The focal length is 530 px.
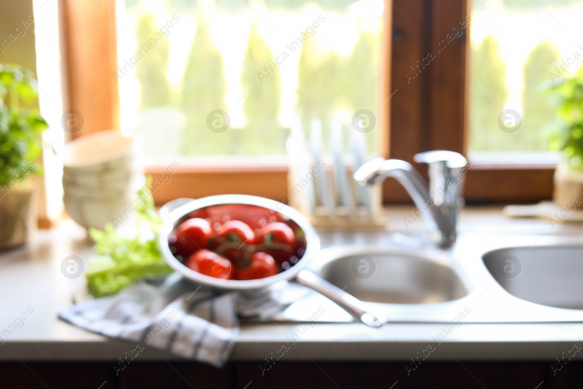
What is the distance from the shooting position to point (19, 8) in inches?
45.9

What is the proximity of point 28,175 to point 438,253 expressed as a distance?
892 mm

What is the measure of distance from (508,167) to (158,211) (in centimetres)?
91

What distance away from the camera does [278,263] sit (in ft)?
2.90

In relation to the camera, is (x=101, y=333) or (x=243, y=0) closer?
(x=101, y=333)

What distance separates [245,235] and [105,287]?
0.78 ft

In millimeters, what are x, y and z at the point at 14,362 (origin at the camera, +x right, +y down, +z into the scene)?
(-377, 229, 714)

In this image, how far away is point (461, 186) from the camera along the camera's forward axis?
132cm

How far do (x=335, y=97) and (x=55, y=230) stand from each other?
76 centimetres

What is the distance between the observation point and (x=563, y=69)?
1.35m

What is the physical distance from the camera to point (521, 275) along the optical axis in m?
1.07

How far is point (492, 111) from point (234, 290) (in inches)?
35.9

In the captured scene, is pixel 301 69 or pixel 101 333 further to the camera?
pixel 301 69

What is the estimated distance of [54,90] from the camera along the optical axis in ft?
4.10

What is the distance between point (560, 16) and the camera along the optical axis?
1330mm

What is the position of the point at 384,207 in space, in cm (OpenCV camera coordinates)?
(25, 4, 138)

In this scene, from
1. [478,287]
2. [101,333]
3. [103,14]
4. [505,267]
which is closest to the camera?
[101,333]

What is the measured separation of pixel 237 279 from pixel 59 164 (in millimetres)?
673

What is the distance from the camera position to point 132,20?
1333mm

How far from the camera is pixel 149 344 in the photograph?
2.25 feet

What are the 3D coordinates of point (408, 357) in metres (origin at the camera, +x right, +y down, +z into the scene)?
(0.15, 0.21, 0.69)

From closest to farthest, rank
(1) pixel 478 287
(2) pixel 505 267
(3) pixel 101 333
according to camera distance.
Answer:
(3) pixel 101 333
(1) pixel 478 287
(2) pixel 505 267

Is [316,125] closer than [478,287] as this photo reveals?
No
